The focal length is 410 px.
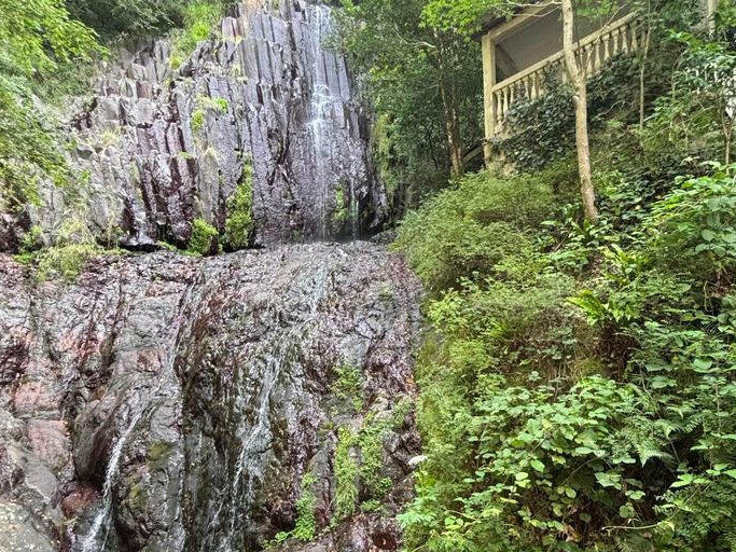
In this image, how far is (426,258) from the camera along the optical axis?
759cm

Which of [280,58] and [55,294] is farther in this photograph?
[280,58]

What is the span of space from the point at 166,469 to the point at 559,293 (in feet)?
21.3

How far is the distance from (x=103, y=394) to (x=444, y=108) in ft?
33.9

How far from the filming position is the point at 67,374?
28.9 ft

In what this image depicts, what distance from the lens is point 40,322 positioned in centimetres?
932

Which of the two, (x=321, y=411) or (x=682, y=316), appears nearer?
(x=682, y=316)

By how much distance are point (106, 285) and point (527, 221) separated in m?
9.82

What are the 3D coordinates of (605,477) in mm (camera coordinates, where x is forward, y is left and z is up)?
(2845, -1669, -1413)

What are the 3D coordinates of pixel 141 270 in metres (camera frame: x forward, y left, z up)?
(11.00, 5.83, 0.15)

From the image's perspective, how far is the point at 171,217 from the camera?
1277 centimetres

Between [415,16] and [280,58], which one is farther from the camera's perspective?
[280,58]

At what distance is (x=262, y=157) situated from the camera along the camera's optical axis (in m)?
14.4

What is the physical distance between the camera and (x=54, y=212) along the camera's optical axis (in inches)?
428

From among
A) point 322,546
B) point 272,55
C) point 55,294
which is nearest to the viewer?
point 322,546

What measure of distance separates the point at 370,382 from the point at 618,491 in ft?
11.9

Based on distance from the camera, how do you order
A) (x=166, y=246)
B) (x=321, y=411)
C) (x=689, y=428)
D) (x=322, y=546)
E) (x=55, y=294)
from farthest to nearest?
(x=166, y=246) → (x=55, y=294) → (x=321, y=411) → (x=322, y=546) → (x=689, y=428)

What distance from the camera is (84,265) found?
1066 centimetres

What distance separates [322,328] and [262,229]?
24.7ft

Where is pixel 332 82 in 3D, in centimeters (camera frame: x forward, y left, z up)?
(1802, 151, 836)

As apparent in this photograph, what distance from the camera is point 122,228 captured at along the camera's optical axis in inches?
471

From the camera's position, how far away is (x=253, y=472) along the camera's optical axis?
5.81 metres

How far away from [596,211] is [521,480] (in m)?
4.14
